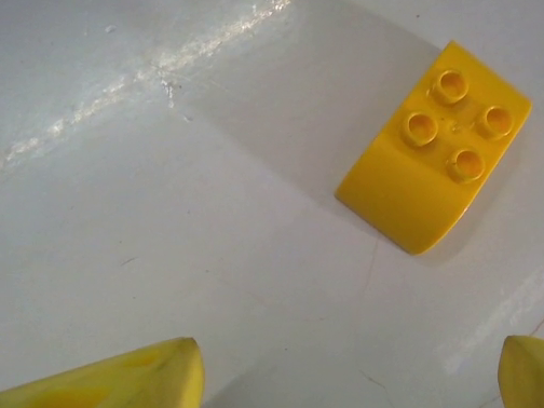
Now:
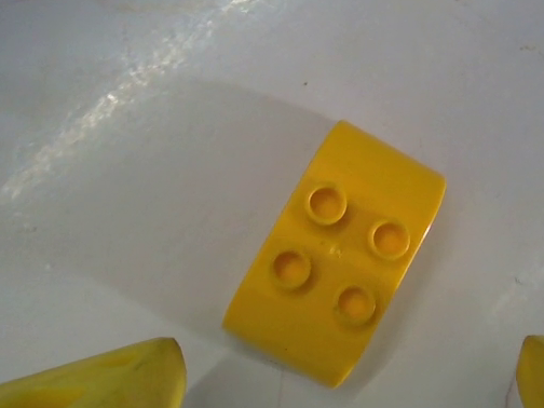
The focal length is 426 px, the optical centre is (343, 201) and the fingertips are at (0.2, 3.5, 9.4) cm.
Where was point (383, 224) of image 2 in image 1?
[494, 108]
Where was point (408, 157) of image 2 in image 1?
[503, 76]
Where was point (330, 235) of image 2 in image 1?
[449, 114]
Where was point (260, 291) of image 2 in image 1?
[387, 151]
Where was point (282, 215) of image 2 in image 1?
[409, 96]
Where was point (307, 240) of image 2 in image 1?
[432, 113]
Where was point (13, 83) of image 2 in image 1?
out of view
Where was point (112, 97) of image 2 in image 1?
out of view
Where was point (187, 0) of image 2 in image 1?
out of view
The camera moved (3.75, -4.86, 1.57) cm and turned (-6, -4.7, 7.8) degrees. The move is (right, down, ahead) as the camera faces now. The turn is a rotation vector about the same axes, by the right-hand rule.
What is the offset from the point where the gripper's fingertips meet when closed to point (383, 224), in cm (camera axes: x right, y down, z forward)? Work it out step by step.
Same point in image 1: (494, 108)
Lens distortion: small
Without the rotation = (494, 108) rotated by (6, 4.7, -7.8) degrees = (522, 32)
Shift in y = 32 - 224 = -192 px
Pixels from centre = 32 - 201 = -169 px
Depth = (focal length * move down - pixels from centre * move ahead) / shift = (426 * (-4.86) - (-169) * 1.57) / (-192) = (-2070.36 - (-265.33)) / (-192) = -1805.03 / (-192) = 9.4 cm
Right of the camera = (x - centre x) * depth / focal length = (383 - 343) * 9.4 / 426 = 0.9 cm
Down from the camera = (y - centre y) * depth / focal length = (224 - 201) * 9.4 / 426 = 0.5 cm
Offset = (right, down, depth) - fingertips = (0.9, 0.5, 9.4) - (0.2, 3.5, 9.4) = (0.7, -3.0, 0.0) cm
Between the fingers? no
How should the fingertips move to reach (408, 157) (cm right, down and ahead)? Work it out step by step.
Same point in image 1: (503, 76)
Lens distortion: small
Without the rotation = (503, 76) rotated by (6, 4.7, -7.8) degrees = (528, -4)
Shift in y = -4 - 157 = -161 px
Pixels from centre = -4 - 201 = -205 px
Depth = (focal length * move down - pixels from centre * move ahead) / shift = (426 * (-4.86) - (-205) * 1.57) / (-161) = (-2070.36 - (-321.85)) / (-161) = -1748.51 / (-161) = 10.9 cm
Right of the camera = (x - centre x) * depth / focal length = (408 - 343) * 10.9 / 426 = 1.7 cm
Down from the camera = (y - centre y) * depth / focal length = (157 - 201) * 10.9 / 426 = -1.1 cm
Offset = (right, down, depth) - fingertips = (1.7, -1.1, 10.9) - (0.2, 3.5, 9.4) = (1.5, -4.6, 1.5) cm
Between the fingers? no
